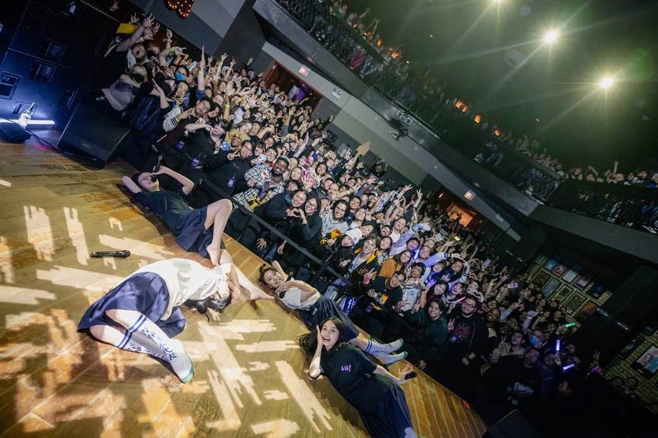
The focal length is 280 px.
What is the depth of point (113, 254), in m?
2.629
